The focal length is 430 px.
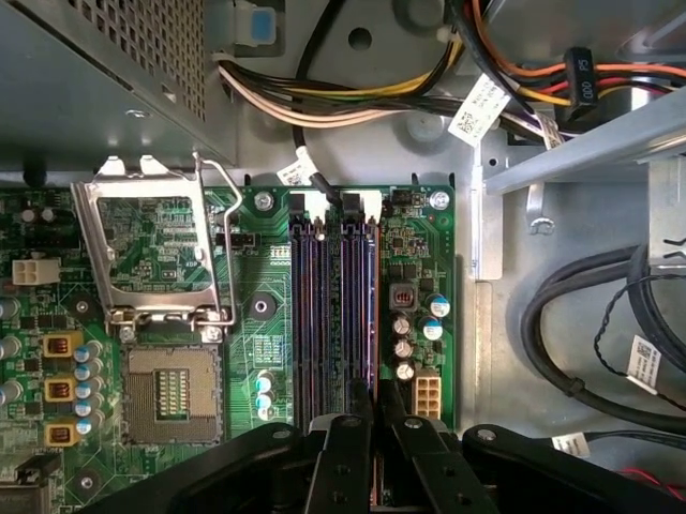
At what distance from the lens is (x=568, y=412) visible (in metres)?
0.19

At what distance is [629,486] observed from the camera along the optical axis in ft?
0.28

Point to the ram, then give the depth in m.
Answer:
[372,310], 0.164 m

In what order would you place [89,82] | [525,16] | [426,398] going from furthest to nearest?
[426,398], [525,16], [89,82]

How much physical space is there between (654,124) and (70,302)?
0.20 m

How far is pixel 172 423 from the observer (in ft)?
0.58

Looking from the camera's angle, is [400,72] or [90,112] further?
[400,72]

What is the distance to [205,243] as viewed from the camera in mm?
156

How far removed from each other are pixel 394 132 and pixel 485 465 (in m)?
0.14

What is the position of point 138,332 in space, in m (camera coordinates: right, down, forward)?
(-0.085, 0.030, 0.175)

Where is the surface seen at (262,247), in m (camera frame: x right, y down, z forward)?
(-0.034, -0.006, 0.176)

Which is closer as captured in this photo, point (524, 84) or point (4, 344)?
point (524, 84)

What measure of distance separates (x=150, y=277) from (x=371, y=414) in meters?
0.11

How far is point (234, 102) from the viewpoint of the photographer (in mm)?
180

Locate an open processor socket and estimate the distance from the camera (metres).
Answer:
[172,391], 0.177 metres

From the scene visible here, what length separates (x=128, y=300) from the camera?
0.557 ft

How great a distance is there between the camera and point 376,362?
165mm

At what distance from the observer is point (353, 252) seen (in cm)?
16.4

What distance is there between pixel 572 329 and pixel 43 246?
233 millimetres
